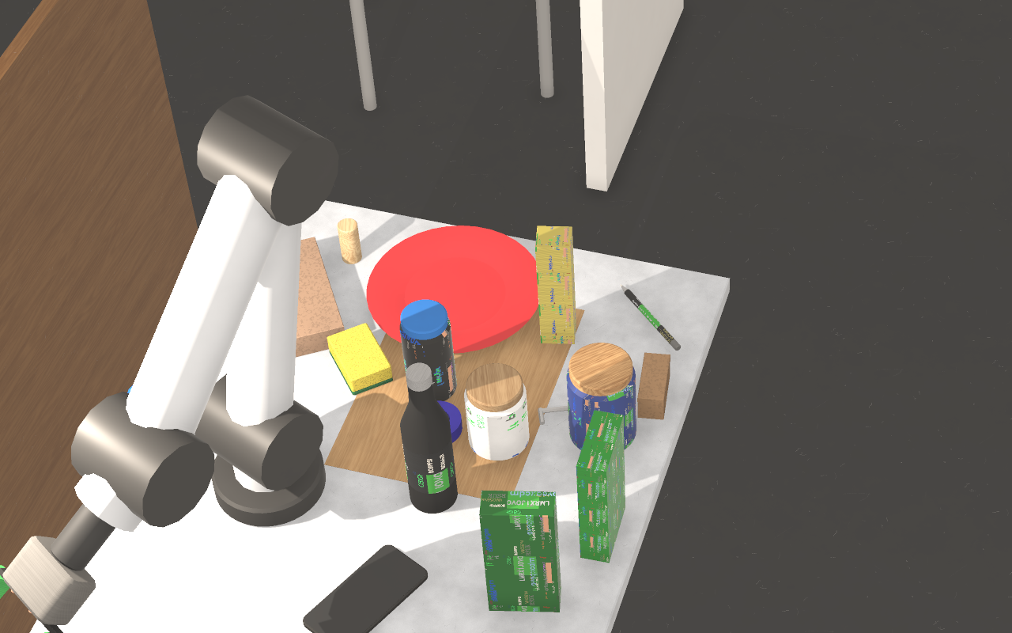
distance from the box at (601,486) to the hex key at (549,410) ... 0.29m
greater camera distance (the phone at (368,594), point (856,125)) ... point (856,125)
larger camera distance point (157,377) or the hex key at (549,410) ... the hex key at (549,410)
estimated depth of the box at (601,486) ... 2.47m
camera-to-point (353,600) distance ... 2.55m
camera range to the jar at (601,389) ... 2.60m
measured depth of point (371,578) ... 2.57m
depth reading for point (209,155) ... 2.35m
